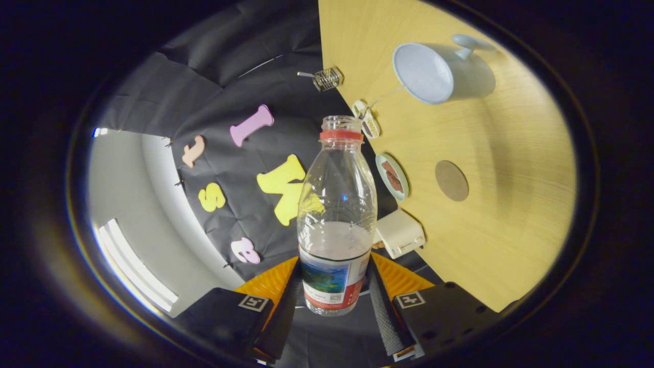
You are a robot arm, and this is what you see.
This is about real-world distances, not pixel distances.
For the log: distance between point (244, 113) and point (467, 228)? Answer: ~122.4 centimeters
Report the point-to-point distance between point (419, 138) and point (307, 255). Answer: That's roughly 40.2 centimeters.
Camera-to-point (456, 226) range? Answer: 37.6 centimeters or so.
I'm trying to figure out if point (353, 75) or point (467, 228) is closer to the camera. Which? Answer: Point (467, 228), by the look of it.
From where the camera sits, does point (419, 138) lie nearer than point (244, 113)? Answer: yes
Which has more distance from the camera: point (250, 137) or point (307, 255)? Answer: That's point (250, 137).
